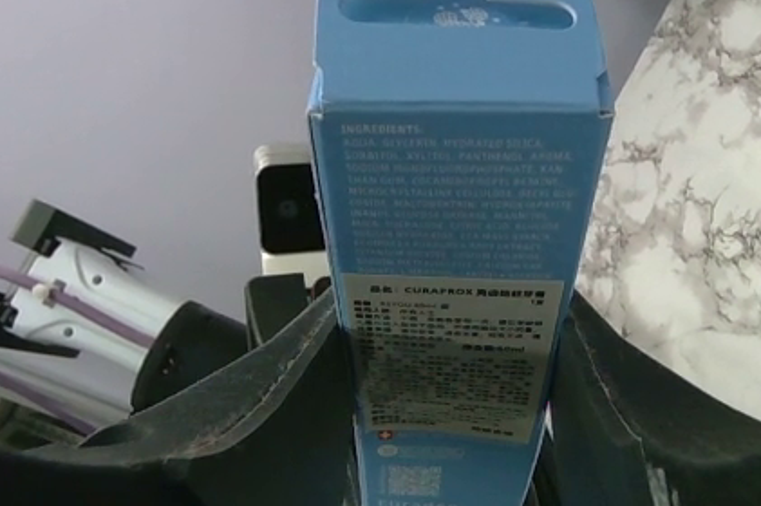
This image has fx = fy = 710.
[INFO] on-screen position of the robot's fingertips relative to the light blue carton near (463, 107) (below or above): below
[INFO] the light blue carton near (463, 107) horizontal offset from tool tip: right by 4 millimetres
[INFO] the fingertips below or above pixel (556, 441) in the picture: above
